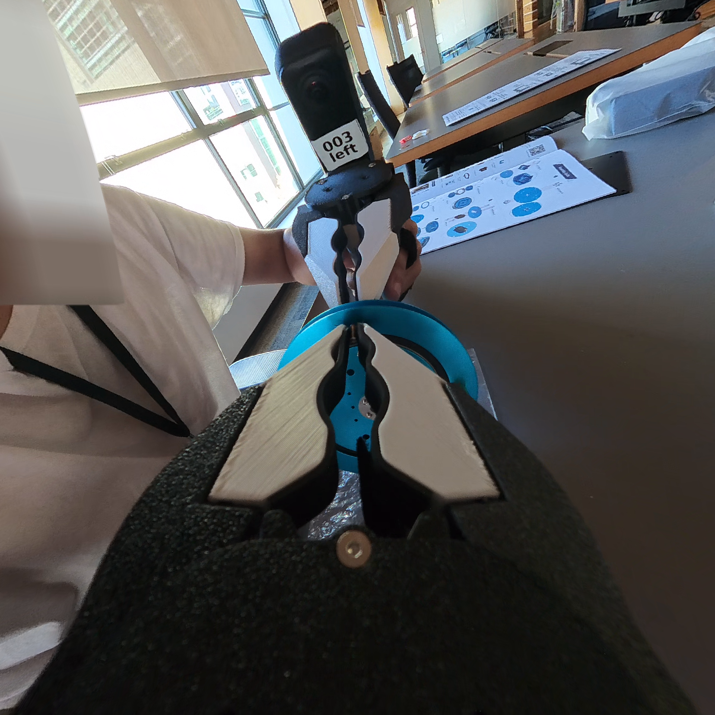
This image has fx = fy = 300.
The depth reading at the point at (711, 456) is 149 millimetres.
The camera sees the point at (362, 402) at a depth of 171 millimetres.
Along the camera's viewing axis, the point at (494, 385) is 227 millimetres out.
